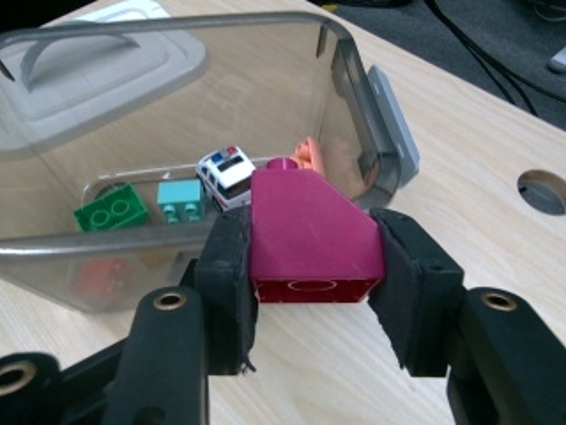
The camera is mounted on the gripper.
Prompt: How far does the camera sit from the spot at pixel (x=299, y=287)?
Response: Around 9.6 cm.

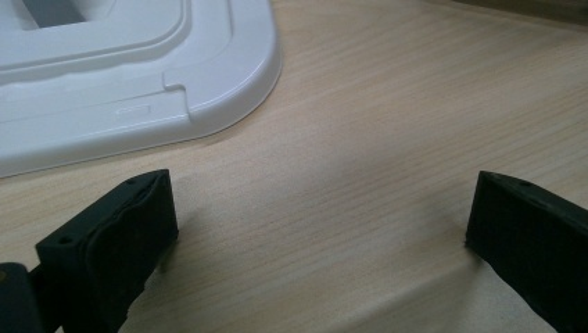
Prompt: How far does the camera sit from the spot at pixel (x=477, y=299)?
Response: Around 9.1 cm.

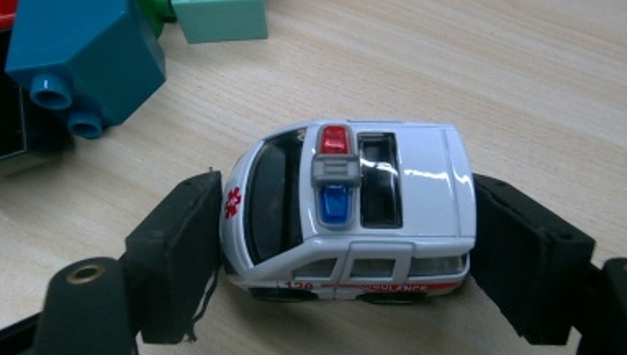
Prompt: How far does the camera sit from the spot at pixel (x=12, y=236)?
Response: Around 10.3 cm.

